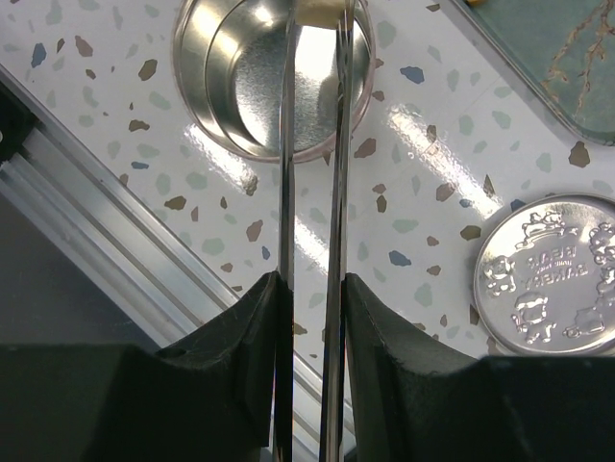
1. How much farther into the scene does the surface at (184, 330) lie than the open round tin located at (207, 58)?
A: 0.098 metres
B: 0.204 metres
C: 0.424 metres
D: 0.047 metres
D
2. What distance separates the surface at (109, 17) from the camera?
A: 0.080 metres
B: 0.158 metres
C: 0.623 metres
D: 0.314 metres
D
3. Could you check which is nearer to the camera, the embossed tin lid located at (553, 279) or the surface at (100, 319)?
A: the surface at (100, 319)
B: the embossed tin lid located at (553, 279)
B
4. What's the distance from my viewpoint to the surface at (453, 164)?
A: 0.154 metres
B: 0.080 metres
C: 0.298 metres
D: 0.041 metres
C
